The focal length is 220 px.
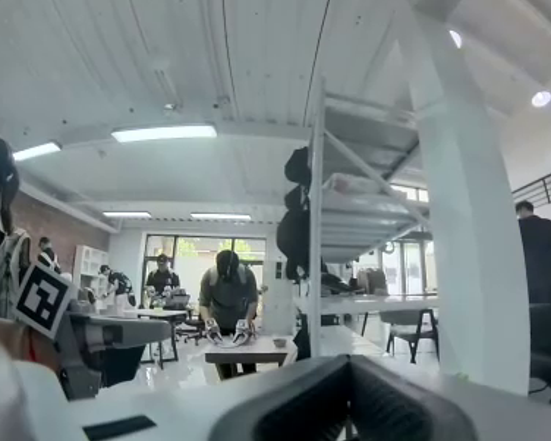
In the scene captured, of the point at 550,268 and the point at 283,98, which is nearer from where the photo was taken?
the point at 550,268

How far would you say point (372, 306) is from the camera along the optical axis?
0.671 m

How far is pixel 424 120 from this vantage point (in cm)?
76.2

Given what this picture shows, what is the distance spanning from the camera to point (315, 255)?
683 mm

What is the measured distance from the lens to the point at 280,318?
15.315 feet

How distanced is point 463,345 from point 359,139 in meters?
1.066

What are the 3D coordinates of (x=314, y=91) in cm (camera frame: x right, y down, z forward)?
(31.0, -128.1, 205.3)

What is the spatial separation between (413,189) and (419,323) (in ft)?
12.398

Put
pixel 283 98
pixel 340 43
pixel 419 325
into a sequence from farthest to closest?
pixel 283 98
pixel 340 43
pixel 419 325

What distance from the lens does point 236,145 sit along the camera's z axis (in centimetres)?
307.4

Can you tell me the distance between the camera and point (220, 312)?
75.88 inches

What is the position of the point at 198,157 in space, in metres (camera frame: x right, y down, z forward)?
(-1.148, -0.916, 3.368)

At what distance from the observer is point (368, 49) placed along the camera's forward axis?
1.496m

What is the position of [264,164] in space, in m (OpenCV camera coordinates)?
(-0.184, -0.844, 3.464)

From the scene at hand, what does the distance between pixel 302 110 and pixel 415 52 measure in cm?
155.9

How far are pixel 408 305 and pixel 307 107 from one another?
222.8 cm

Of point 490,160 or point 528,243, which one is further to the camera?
point 528,243

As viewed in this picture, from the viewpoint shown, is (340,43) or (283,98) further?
(283,98)

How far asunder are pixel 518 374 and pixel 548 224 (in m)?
0.938

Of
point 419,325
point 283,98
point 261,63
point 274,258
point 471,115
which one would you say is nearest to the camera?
point 471,115

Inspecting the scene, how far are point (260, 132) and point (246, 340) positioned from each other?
2111mm

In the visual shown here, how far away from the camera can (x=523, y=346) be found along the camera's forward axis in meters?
0.316

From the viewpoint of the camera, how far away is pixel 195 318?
475.0 cm
